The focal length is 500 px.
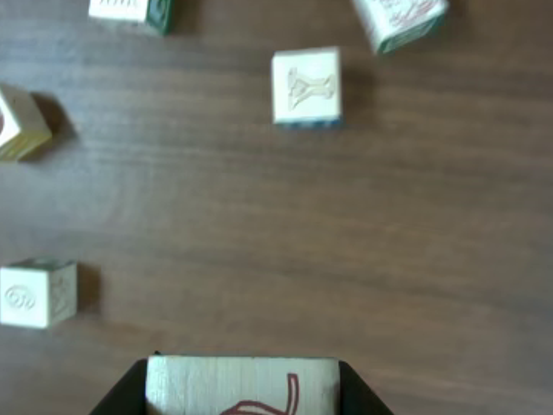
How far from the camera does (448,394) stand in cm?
25.4

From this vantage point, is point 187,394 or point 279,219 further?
point 279,219

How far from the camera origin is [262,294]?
0.861 ft

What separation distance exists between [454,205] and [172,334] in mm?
162

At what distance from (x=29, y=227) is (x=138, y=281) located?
7.2 centimetres

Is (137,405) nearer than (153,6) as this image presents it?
Yes

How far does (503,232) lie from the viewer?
24.6cm

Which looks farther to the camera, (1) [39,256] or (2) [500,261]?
(1) [39,256]

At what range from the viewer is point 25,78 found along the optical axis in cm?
27.1

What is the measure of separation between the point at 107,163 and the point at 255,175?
8.2 cm

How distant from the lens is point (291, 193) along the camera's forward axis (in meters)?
0.257

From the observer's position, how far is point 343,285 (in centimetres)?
25.7

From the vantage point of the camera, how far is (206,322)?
0.268 m

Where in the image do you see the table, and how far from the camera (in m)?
(524, 310), 0.247 m

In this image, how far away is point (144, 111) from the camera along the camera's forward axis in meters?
0.264

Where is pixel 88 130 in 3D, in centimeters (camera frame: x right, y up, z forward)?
(-10.5, 4.2, 26.9)

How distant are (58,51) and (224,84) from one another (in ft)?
0.318

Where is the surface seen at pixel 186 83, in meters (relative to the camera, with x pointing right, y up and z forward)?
(-0.048, 0.066, 0.260)
